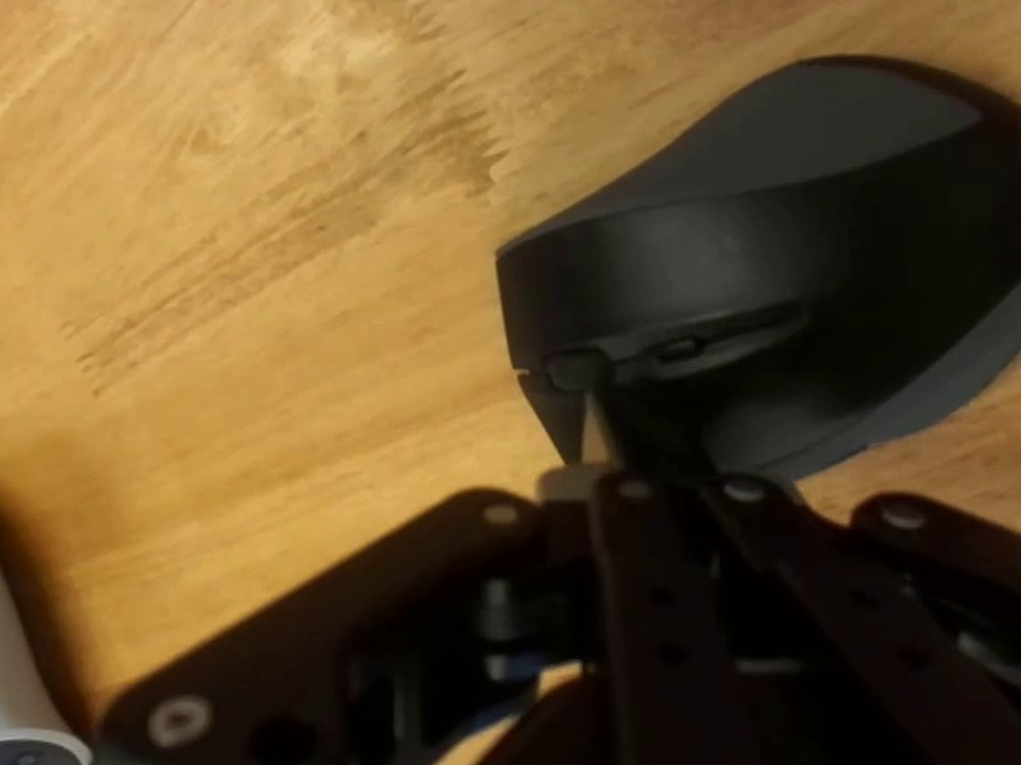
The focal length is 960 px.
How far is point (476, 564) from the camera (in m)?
0.110
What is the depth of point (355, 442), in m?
0.236
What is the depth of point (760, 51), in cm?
17.9
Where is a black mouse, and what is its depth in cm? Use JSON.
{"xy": [793, 288], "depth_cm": 15.8}
